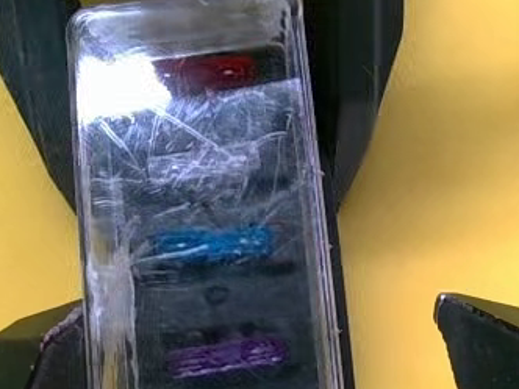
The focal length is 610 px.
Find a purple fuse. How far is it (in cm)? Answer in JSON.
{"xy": [249, 352], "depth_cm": 10.3}
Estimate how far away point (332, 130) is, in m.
0.11
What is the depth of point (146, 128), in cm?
10.4
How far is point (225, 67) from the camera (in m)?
0.10
